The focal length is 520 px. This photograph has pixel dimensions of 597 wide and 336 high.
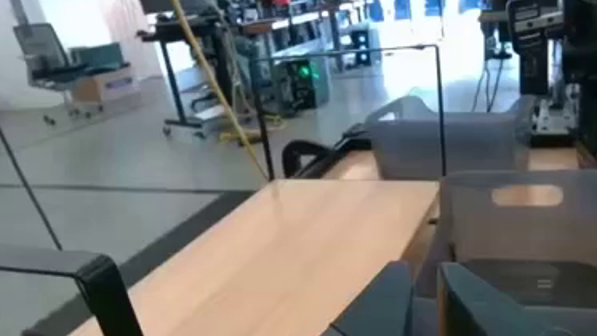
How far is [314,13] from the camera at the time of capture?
3767 millimetres

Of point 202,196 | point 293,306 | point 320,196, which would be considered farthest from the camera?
point 202,196

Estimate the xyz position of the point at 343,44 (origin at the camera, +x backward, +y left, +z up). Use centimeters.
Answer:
(-379.6, -33.6, 89.2)

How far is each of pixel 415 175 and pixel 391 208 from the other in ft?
0.62

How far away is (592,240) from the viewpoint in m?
0.40

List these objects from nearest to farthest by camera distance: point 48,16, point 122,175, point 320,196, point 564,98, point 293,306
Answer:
point 293,306, point 320,196, point 564,98, point 122,175, point 48,16

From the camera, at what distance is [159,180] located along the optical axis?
137.54 inches

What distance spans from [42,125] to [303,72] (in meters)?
2.66

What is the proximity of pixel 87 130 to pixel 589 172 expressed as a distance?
520.7cm

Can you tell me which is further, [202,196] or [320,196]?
[202,196]

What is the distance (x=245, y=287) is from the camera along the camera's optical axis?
0.40 m

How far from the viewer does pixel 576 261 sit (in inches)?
15.99

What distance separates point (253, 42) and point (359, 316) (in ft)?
12.74

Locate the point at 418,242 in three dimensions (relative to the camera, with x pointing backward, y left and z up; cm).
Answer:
(-45.1, -10.7, -6.6)

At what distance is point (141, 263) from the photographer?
2.41m

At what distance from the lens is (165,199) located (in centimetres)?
318.2

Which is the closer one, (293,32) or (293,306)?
(293,306)

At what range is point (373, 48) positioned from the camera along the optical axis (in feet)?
12.00

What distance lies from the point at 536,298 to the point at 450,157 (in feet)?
0.86

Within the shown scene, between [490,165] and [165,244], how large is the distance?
2.20m

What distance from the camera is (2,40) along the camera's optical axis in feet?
15.71

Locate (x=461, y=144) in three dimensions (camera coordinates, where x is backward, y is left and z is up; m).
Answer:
(-0.594, -0.193, 0.028)

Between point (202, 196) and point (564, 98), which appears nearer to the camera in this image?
point (564, 98)
